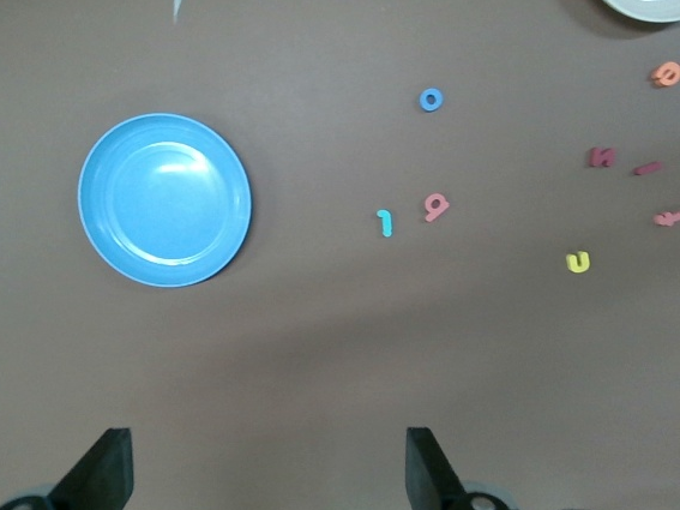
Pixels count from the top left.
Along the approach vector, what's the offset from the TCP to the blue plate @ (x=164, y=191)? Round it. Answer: Around 0.39 m forward.
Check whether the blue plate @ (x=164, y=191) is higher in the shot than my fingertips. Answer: Yes.
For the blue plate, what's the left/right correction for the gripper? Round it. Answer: That's 0.15 m to the left.
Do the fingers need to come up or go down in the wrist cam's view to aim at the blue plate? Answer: That's a move up.
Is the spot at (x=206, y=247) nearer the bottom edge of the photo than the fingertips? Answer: No.
